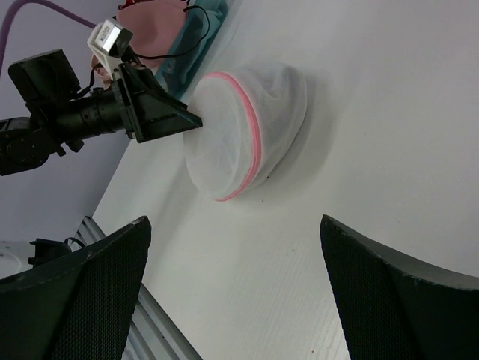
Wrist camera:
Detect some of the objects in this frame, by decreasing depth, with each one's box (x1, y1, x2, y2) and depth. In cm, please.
1. teal plastic bin: [156, 0, 228, 100], 65.0 cm
2. pink cloth: [117, 0, 187, 68], 60.9 cm

